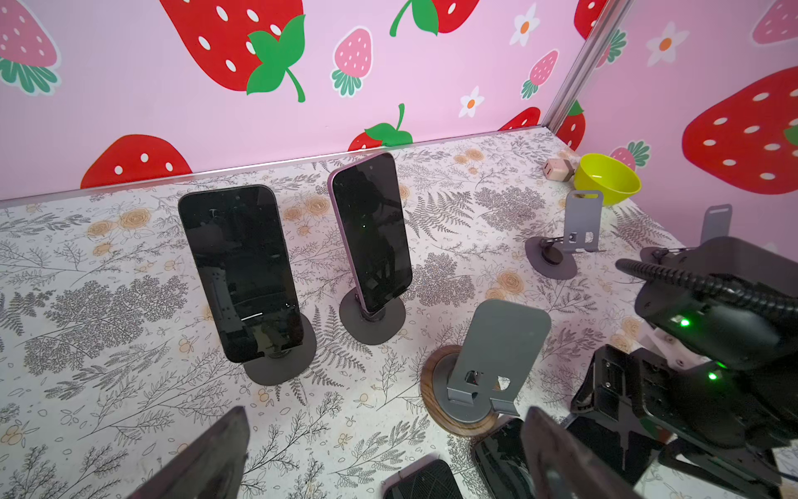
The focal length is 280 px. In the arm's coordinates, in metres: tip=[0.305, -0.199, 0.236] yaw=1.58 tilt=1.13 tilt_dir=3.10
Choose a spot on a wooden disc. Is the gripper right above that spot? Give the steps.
Wooden disc: pixel (458, 428)
Spot straight below the gripper: (361, 472)
Gap right in the image ≈ 0.102 m
Gap up in the image ≈ 0.034 m
Image right, in the arm's axes = (cos(yaw), sin(yaw)) = (cos(1.58), sin(1.58)) = (-0.009, 1.000)
Image up, in the arm's axes = (-sin(yaw), cos(yaw)) = (-1.000, -0.009)
Move = gap right × image right + gap up × image up = 0.102 × (-0.009, 1.000) + 0.034 × (-1.000, -0.009) = (-0.035, 0.102) m
Goal = tip + move = (0.305, -0.199) + (-0.035, 0.102) = (0.270, -0.097) m
Distance to move = √((-0.035)² + 0.102²) = 0.108 m
Lined up (within 0.02 m)? 0.108 ≥ 0.02, so no
